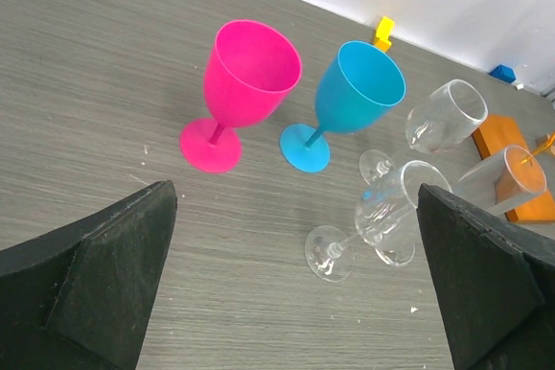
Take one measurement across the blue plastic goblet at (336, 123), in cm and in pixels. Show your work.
Real size: about 18.1 cm
Edge pixels: (304, 171), (384, 54)
Size in the image = sqrt((384 - 304)^2 + (171 - 54)^2) = 142 px
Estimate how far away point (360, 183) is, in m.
0.573
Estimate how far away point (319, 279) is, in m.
0.470
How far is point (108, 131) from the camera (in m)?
0.448
